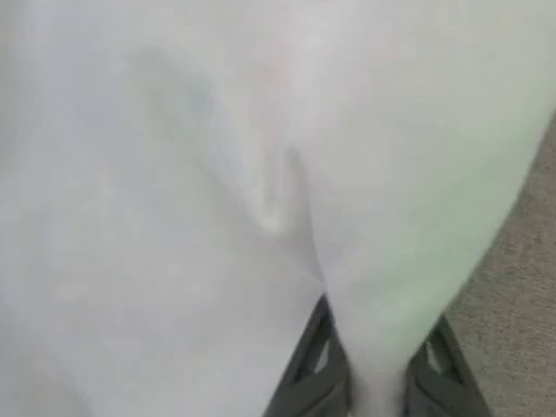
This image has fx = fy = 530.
**How much more distant than the point at (216, 137) is the point at (543, 412)?**
3cm.

**How far off is the point at (152, 290) from the point at (242, 148)?**
4cm.

**Check whether the distance from the camera to the point at (220, 75) exceeds 20cm.**
Nope.

**What is the distance between the camera and the point at (215, 60)?**
13cm.

**What depth would a depth sensor at the camera report for the point at (152, 290)?**
13cm.

